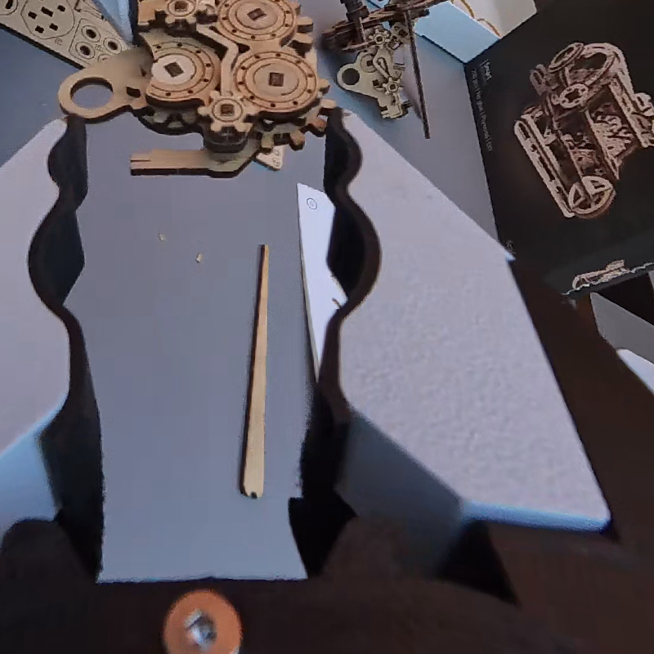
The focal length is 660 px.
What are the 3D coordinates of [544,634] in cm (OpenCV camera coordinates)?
(1.5, 2.2, 6.0)

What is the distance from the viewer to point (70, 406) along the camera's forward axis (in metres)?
0.073

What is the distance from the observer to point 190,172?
5.46 inches

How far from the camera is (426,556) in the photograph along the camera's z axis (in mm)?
77

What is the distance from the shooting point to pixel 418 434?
2.99 inches

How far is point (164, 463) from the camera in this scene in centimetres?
23.7

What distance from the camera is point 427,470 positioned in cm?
7.3

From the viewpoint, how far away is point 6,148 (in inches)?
8.80

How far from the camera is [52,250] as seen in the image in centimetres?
9.4

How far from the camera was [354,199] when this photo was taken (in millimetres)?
105
